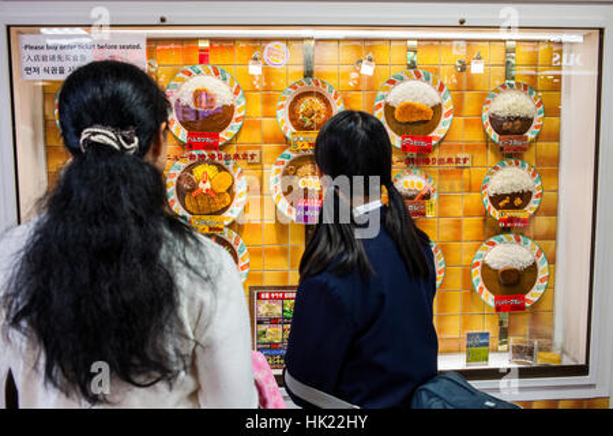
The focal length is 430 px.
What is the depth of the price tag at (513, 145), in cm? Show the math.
Edge pixels: (497, 144), (529, 144)
True size ≈ 15.1 cm
Size in pixels = 529 − 497 = 32 px
Distance from the camera = focal length × true size / size in pixels = 430 × 15.1 / 32 = 202.9 cm
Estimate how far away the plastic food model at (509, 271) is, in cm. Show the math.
Edge pixels: (480, 268), (537, 268)
True size ≈ 27.9 cm
Size in pixels = 537 − 480 = 57 px
Distance from the camera = focal length × true size / size in pixels = 430 × 27.9 / 57 = 210.5 cm
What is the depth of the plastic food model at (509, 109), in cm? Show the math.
Edge pixels: (487, 111), (538, 111)
True size ≈ 24.0 cm
Size in pixels = 538 − 487 = 51 px
Distance from the camera = focal length × true size / size in pixels = 430 × 24.0 / 51 = 202.4 cm
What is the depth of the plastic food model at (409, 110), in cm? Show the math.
Edge pixels: (383, 107), (442, 107)
True size ≈ 27.8 cm
Size in pixels = 442 − 383 = 59 px
Distance from the camera = focal length × true size / size in pixels = 430 × 27.8 / 59 = 202.6 cm
